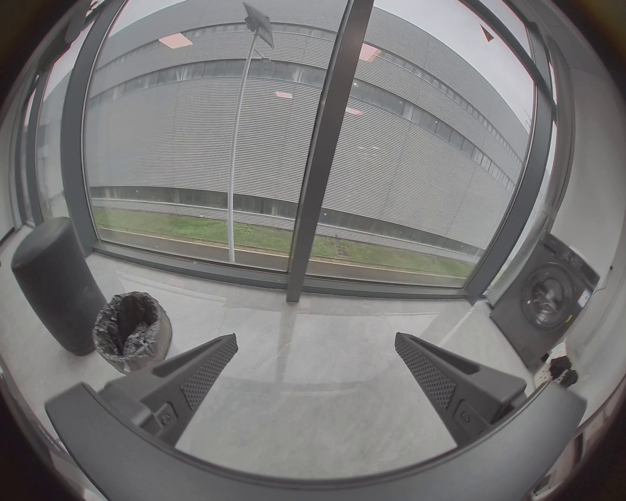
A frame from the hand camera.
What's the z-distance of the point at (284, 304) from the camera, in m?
approx. 0.763 metres

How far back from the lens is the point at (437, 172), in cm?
approx. 64.1 centimetres

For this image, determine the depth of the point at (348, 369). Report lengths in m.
approx. 0.561 metres

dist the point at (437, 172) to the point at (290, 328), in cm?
approx. 97.3 centimetres

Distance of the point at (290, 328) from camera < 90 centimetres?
yes

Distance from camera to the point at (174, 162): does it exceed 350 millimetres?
yes

